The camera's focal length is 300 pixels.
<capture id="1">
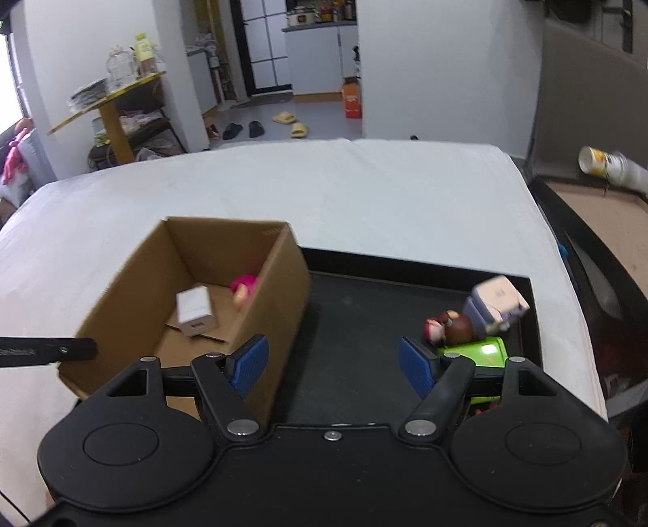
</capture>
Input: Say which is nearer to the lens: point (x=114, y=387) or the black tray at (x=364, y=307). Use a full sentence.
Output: Measured from the camera, the closer of point (x=114, y=387) and the black tray at (x=364, y=307) is point (x=114, y=387).
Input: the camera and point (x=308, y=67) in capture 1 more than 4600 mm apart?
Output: No.
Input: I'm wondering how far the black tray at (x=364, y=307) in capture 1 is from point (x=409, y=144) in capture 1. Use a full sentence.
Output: The distance from point (x=409, y=144) in capture 1 to the black tray at (x=364, y=307) in capture 1 is 433 mm.
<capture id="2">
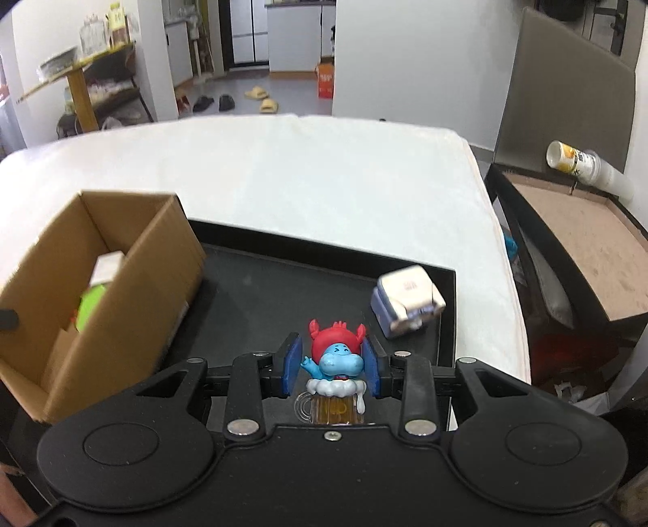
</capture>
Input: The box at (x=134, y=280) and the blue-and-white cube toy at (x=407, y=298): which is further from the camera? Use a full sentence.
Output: Of the box at (x=134, y=280) and the blue-and-white cube toy at (x=407, y=298), the one sitting further away is the blue-and-white cube toy.
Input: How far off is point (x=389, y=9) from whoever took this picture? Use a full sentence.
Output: Point (x=389, y=9) appears at a camera distance of 987 mm.
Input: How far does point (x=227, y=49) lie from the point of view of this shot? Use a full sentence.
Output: In this image, the depth of point (x=227, y=49) is roughly 2520 mm.
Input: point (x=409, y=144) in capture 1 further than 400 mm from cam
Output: Yes.
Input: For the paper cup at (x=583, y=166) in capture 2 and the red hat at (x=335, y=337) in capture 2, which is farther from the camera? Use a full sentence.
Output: Checking the paper cup at (x=583, y=166) in capture 2 against the red hat at (x=335, y=337) in capture 2, the farther from the camera turns out to be the paper cup.
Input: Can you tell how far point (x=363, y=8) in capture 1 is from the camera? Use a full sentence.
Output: Seen from the camera, point (x=363, y=8) in capture 1 lies at a depth of 1032 mm.
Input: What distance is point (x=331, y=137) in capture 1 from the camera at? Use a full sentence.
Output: Measured from the camera, point (x=331, y=137) in capture 1 is 1819 mm away.
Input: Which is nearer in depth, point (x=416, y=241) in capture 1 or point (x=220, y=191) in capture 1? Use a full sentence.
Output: When point (x=416, y=241) in capture 1 and point (x=220, y=191) in capture 1 are compared by distance to the camera, the closer is point (x=416, y=241) in capture 1.
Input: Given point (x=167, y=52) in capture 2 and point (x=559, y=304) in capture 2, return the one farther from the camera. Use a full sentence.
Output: As for point (x=167, y=52) in capture 2 and point (x=559, y=304) in capture 2, the farther away is point (x=167, y=52) in capture 2.
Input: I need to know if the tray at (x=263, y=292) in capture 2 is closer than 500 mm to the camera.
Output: Yes.
